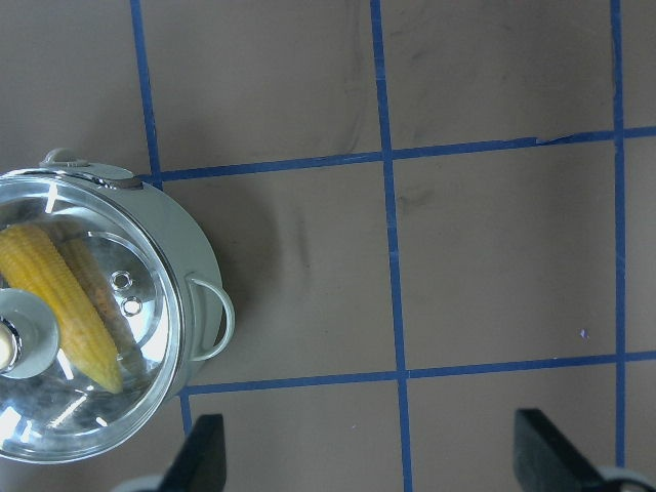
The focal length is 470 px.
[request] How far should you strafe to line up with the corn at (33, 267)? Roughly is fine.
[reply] 28 cm to the left to line up with the corn at (33, 267).
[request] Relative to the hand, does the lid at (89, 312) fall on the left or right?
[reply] For the lid at (89, 312), it's left.
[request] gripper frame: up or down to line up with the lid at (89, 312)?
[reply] In the tool frame, pointing straight at the lid at (89, 312) requires the gripper to move down.
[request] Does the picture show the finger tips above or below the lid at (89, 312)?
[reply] In the picture, the finger tips are below the lid at (89, 312).
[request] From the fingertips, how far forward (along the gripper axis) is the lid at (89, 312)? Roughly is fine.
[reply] Approximately 27 cm.
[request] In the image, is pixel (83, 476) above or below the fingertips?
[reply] In the image, pixel (83, 476) is below the fingertips.
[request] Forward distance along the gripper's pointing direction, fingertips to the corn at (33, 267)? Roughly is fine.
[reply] Around 26 cm to go.
